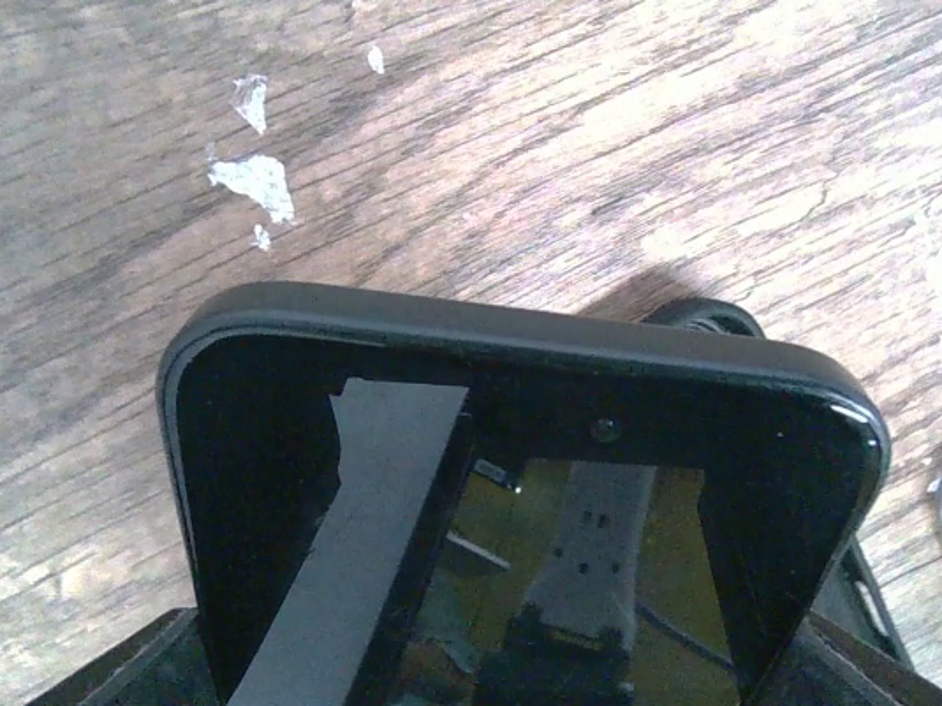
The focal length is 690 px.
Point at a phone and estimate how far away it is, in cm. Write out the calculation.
Position in the image: (509, 550)
Edge pixels: (188, 544), (846, 549)
Size in pixels = √((846 − 188)² + (549 − 544)²) = 658 px
True size ≈ 7.5 cm
Depth = focal length × true size ÷ size in pixels = 690 × 7.5 ÷ 658 = 7.9 cm
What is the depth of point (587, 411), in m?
0.070
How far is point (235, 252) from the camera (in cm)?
13.2
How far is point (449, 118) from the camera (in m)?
0.136
